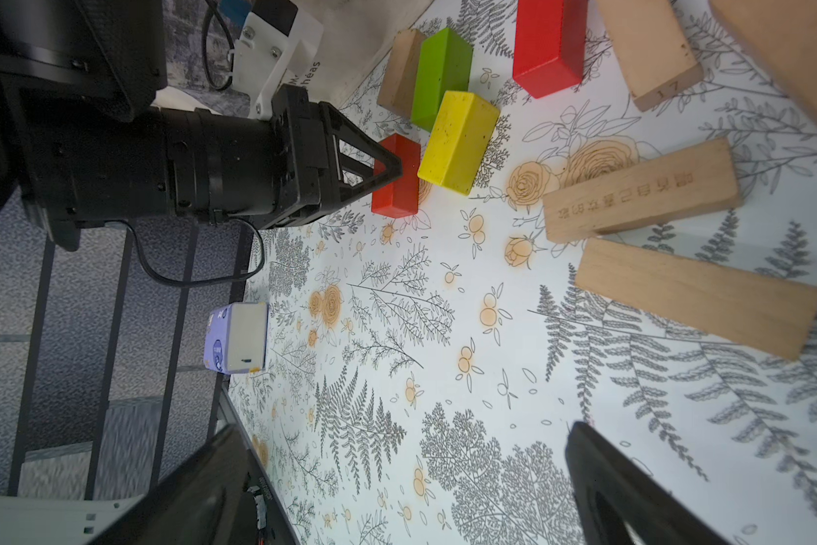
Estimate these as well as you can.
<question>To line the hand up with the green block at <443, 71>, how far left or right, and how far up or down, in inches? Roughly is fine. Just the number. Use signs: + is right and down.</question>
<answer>+1, -4</answer>
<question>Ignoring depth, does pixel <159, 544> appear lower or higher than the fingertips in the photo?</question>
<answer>lower</answer>
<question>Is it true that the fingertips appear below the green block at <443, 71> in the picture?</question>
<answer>yes</answer>
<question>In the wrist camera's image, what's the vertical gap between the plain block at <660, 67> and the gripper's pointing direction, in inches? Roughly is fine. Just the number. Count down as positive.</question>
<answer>-4</answer>
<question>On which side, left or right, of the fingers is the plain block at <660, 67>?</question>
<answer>right</answer>
